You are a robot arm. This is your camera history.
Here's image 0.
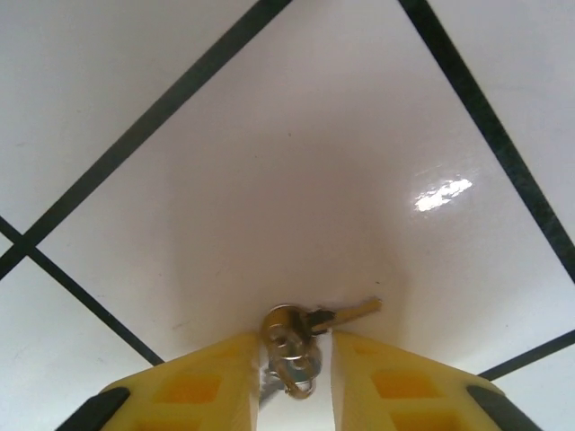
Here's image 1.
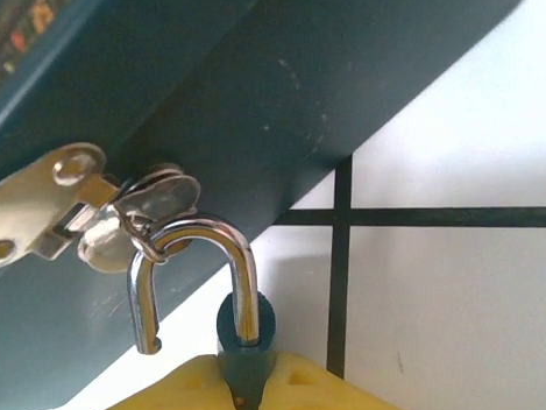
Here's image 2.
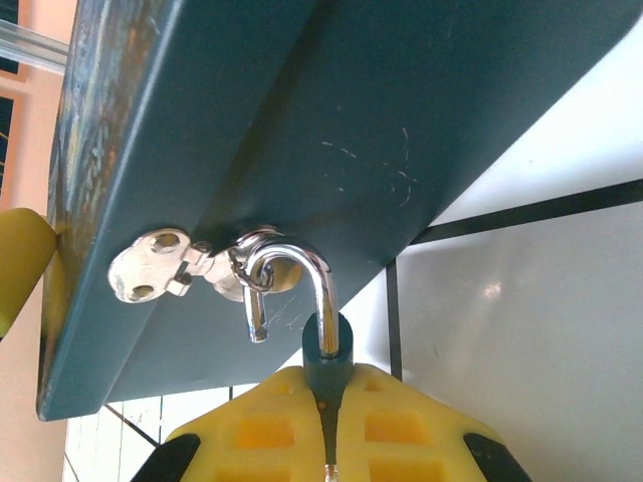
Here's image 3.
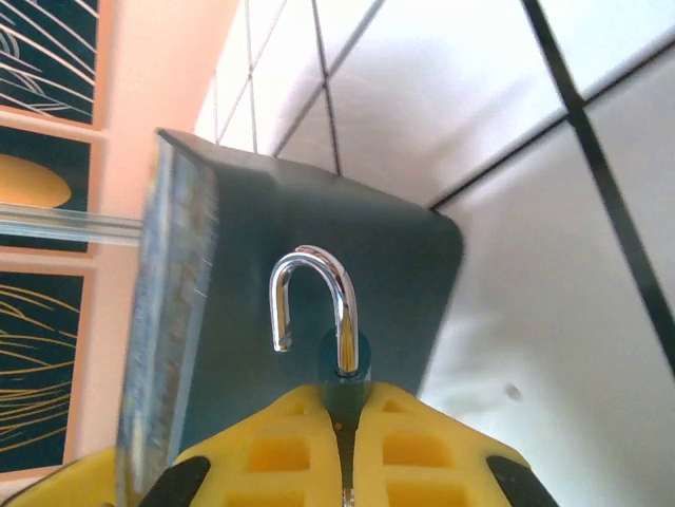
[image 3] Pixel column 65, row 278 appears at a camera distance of 72.8 cm.
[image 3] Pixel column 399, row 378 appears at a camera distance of 12.8 cm.
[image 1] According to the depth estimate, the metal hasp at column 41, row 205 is 5.3 cm from the camera.
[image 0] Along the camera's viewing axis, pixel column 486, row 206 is 7.5 cm out.
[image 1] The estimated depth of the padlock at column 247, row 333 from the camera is 7.7 cm.
